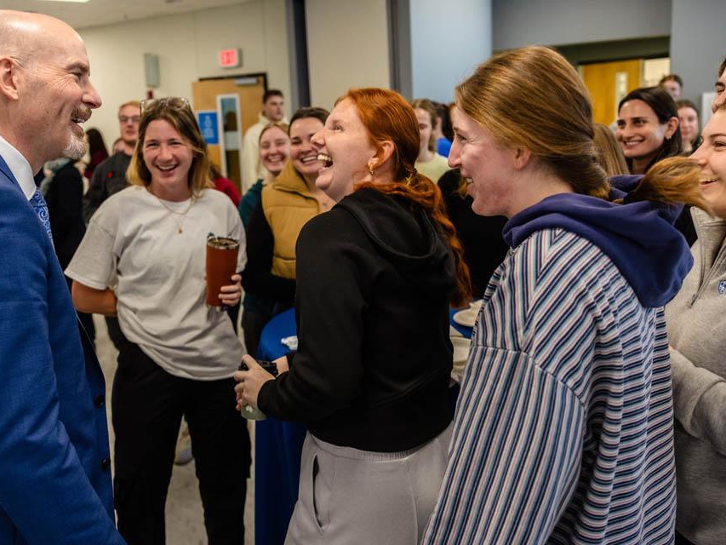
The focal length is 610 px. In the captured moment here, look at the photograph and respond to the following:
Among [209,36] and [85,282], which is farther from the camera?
[209,36]

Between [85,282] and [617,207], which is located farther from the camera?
[85,282]

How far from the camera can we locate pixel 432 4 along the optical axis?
6.68 metres

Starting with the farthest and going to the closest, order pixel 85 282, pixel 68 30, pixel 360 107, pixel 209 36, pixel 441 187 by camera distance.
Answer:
1. pixel 209 36
2. pixel 441 187
3. pixel 85 282
4. pixel 360 107
5. pixel 68 30

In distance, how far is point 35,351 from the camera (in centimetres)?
93

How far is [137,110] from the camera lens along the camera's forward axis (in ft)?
14.9

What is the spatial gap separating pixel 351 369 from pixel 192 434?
1.09 metres

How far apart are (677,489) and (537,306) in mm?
656

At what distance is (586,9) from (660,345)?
8468 millimetres

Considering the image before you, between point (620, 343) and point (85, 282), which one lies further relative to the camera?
point (85, 282)

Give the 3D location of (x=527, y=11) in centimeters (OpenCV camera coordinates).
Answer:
(234, -372, 872)

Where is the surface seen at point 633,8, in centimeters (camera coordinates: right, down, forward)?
(354, -345, 803)

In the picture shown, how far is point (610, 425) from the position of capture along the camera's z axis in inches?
36.7

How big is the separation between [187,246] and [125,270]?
0.21 m

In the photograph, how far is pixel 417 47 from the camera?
6201mm

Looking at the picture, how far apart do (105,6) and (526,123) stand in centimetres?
811

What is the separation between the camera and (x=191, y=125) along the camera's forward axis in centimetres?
205

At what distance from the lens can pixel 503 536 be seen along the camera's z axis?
901mm

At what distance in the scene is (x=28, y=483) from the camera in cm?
92

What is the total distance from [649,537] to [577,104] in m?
0.78

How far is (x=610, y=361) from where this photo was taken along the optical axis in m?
0.90

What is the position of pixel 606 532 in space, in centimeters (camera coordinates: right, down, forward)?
(40, 42, 99)

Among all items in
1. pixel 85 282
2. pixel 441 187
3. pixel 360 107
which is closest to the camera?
pixel 360 107
